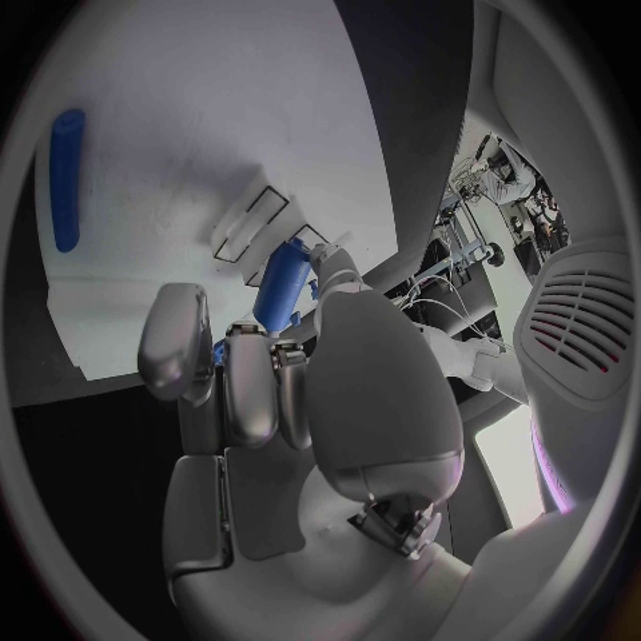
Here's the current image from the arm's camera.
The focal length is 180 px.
Can you tell how far point x=450, y=202 is from the camera?
1) 195.6 centimetres
2) 98.5 centimetres
=> 2
what depth is point x=436, y=295 at
1) 415.9 centimetres
2) 133.5 centimetres
3) 235.6 centimetres
4) 734.1 centimetres
=> 2
is point x=385, y=158 closer than 30 centimetres to the camera
1) Yes
2) No
=> 1
How far from the camera would you say point x=385, y=140 is?
1) 9.6 centimetres
2) 4.4 centimetres
=> 1
Estimate the distance that separates point x=385, y=140 and point x=436, y=295.
1) 50.9 centimetres
2) 108.3 centimetres
3) 158.0 centimetres
4) 74.2 centimetres
=> 3
distance camera point x=432, y=144
1) 3.8 centimetres
2) 6.5 centimetres
3) 11.0 centimetres
=> 3
